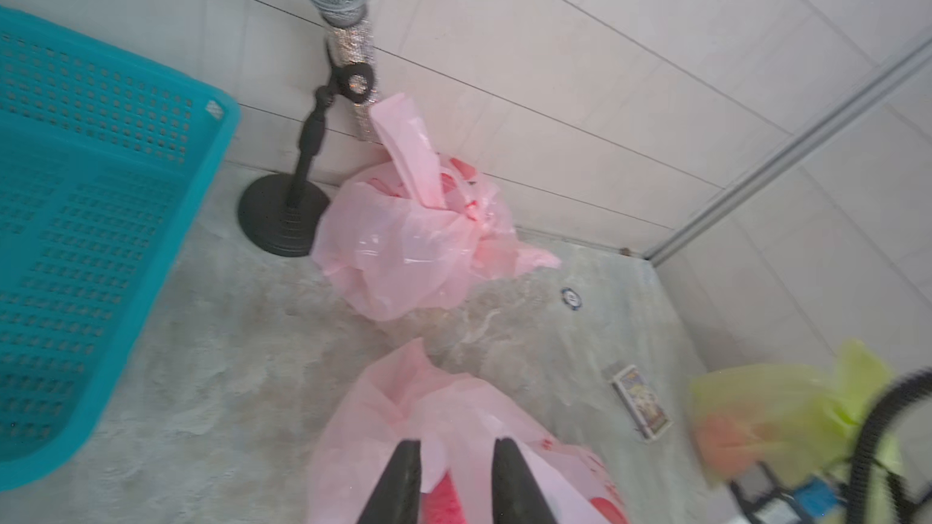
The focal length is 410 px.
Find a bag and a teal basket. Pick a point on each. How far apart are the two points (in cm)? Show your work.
Bag: pixel (416, 230), depth ≈ 42.3 cm
Teal basket: pixel (61, 145), depth ≈ 41.2 cm
Offset in the image plane ≈ 36.8 cm
Depth offset = 42.3 - 41.2 = 1.1 cm
Distance = √(offset in the image plane² + depth offset²) = √(36.8² + 1.1²) = 36.8 cm
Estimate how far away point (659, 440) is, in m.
0.560
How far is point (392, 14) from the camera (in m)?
0.435
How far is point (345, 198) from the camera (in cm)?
45.4
